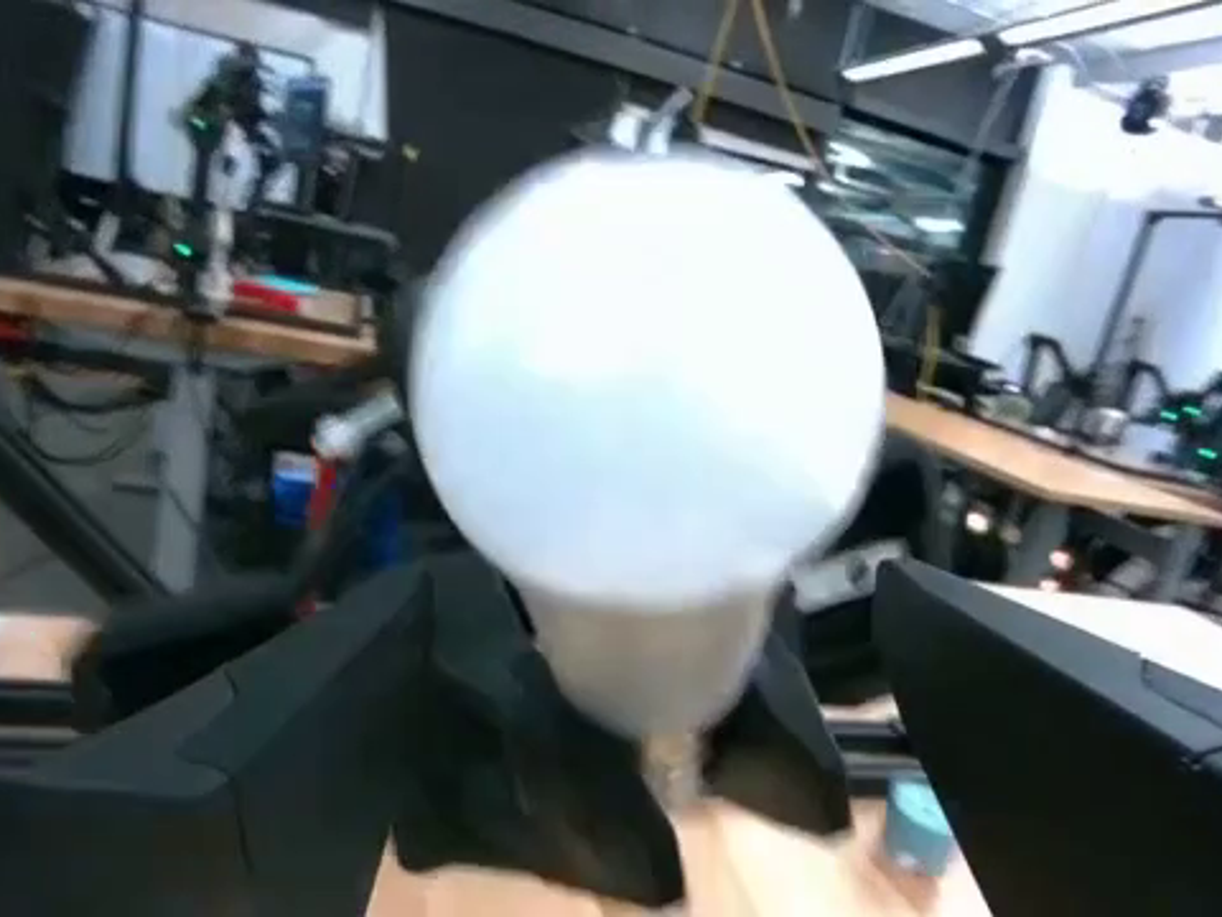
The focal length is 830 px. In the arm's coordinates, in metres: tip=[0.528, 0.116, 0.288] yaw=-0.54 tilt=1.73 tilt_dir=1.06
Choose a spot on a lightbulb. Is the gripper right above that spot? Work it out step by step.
Lightbulb: at (647, 459)
Spot straight below the gripper: (643, 728)
Offset right in the image ≈ -0.009 m
Offset up in the image ≈ -0.018 m (measured in the arm's xy plane; from this camera angle, the point appears above the landing spot)
Image right, in the arm's axes = (cos(yaw), sin(yaw)) = (cos(-0.54), sin(-0.54)) = (0.858, -0.514)
Image up, in the arm's axes = (-sin(yaw), cos(yaw)) = (0.514, 0.858)
Move = offset right · image right + offset up · image up = -0.009 · (0.858, -0.514) + (-0.018) · (0.514, 0.858) = (-0.017, -0.011) m
Goal = tip + move = (0.528, 0.116) + (-0.017, -0.011) = (0.511, 0.105) m
Distance to move = √((-0.017)² + (-0.011)²) = 0.02025 m
Lined up (within 0.02 m)? 0.02025 ≥ 0.02, so no
